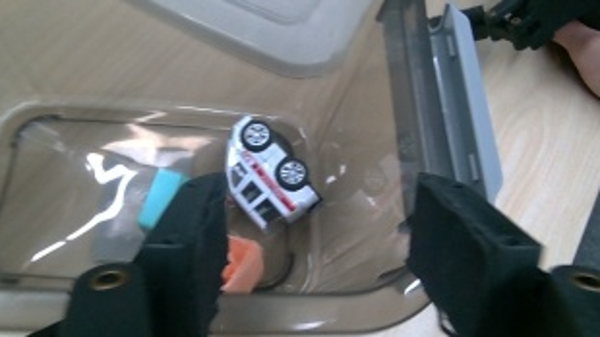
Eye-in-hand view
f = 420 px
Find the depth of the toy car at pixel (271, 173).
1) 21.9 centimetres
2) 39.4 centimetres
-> 1)
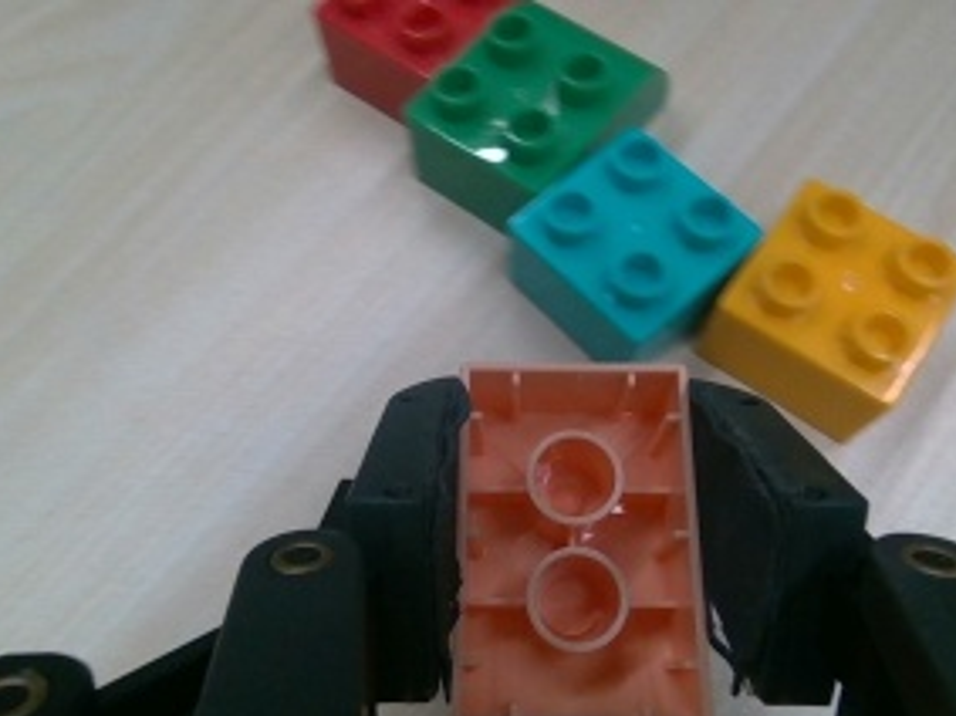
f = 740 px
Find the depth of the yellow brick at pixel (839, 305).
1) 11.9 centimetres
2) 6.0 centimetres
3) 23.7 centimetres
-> 1)
